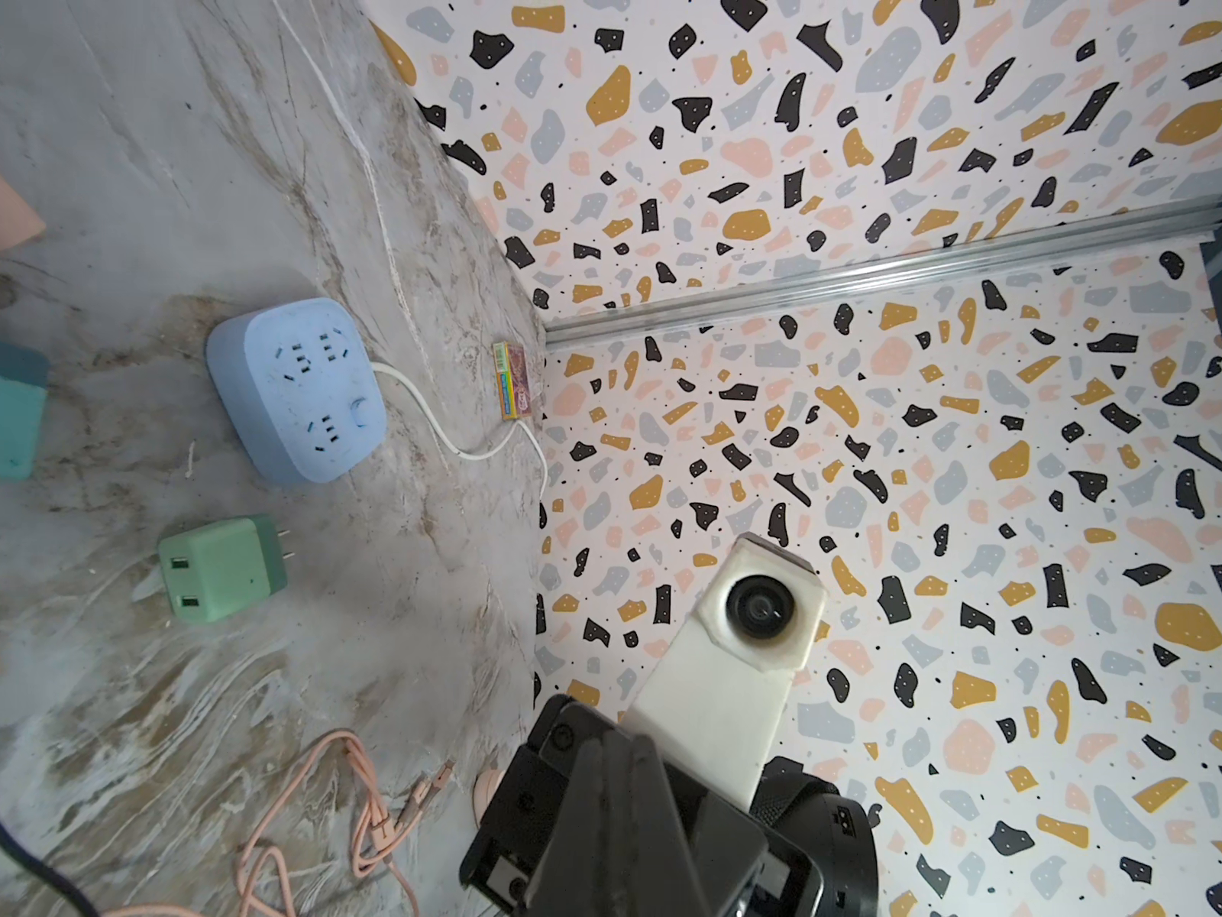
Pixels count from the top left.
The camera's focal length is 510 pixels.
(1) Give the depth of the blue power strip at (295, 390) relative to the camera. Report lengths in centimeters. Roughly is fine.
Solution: 29
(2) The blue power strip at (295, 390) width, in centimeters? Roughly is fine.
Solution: 9
